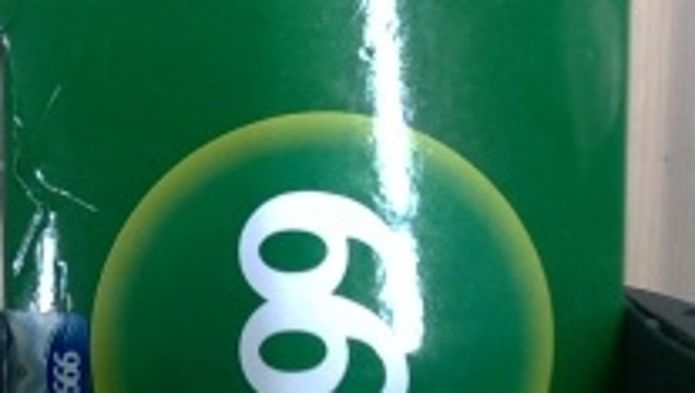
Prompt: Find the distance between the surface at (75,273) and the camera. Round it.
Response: 8 centimetres

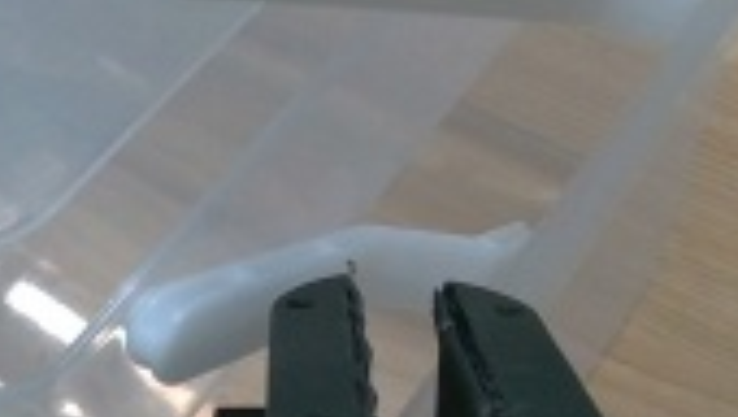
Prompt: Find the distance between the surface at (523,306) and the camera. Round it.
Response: 10 centimetres

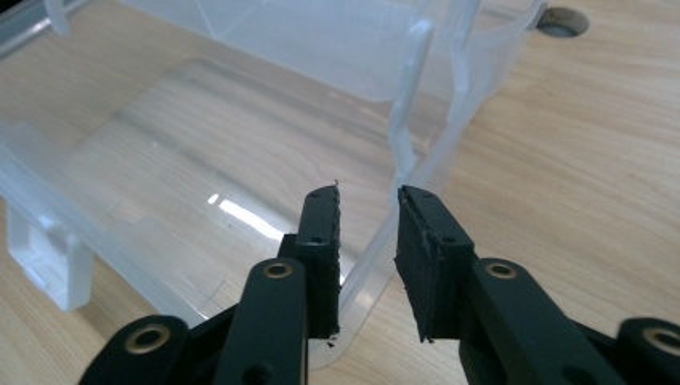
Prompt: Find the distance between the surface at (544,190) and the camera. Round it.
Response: 24 centimetres

